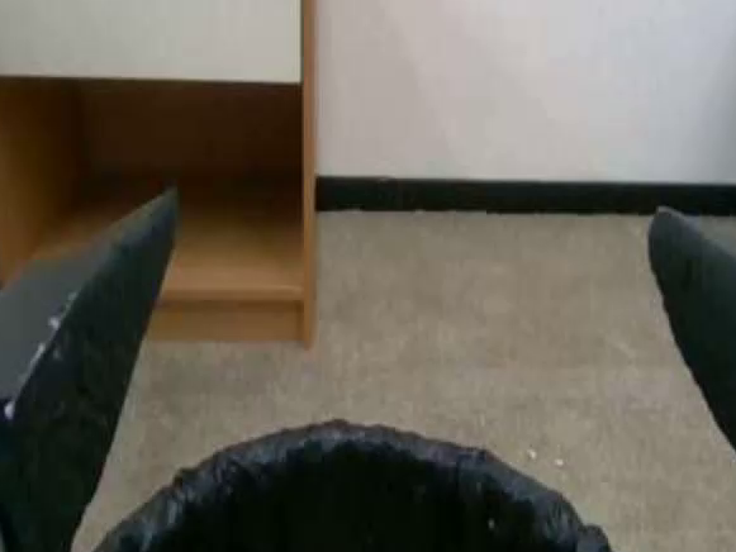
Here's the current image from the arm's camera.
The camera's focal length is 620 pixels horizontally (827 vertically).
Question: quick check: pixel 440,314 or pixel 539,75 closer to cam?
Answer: Pixel 440,314.

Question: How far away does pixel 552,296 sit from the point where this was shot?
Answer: About 94.4 centimetres.

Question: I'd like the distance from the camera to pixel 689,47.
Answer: About 103.8 centimetres.

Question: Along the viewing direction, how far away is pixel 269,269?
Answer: About 82.9 centimetres.

